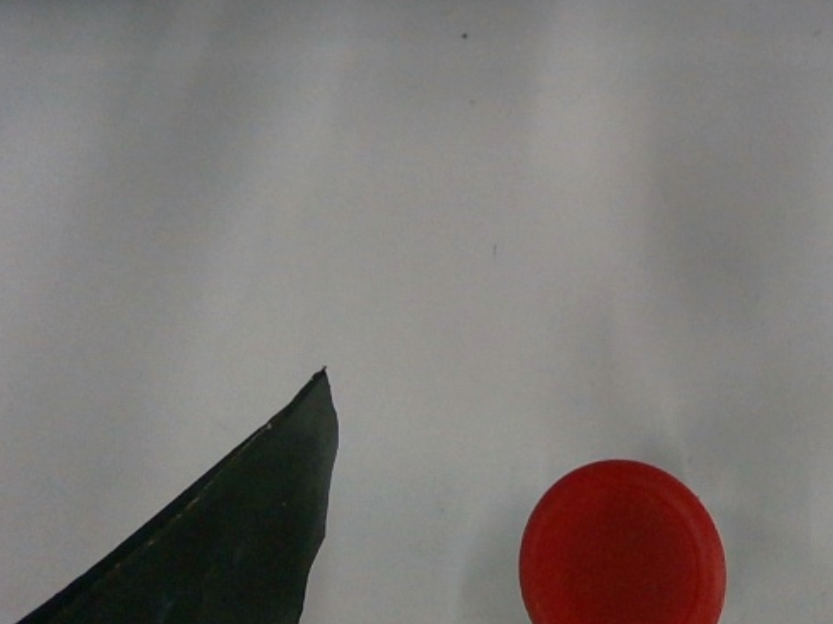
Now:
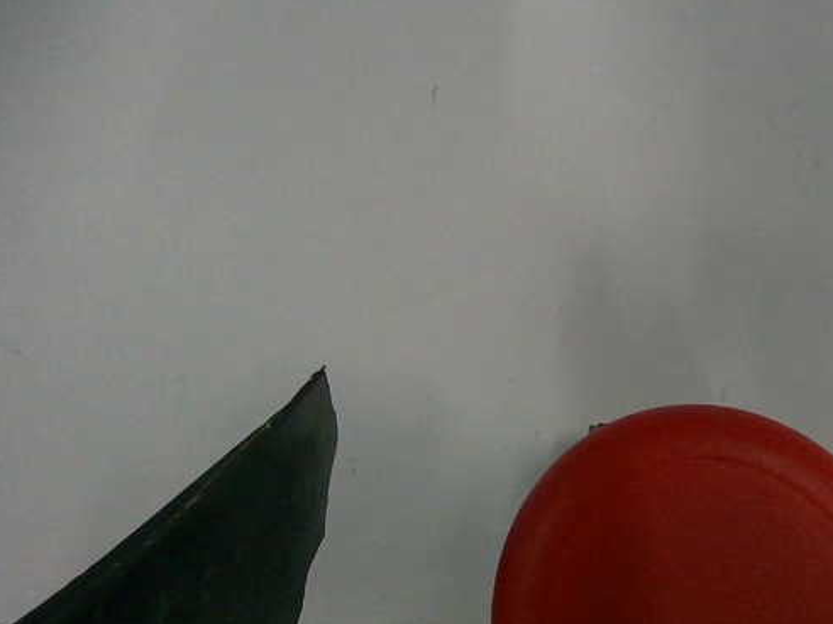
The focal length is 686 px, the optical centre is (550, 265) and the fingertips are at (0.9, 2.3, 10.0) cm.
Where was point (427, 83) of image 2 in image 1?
[489, 243]
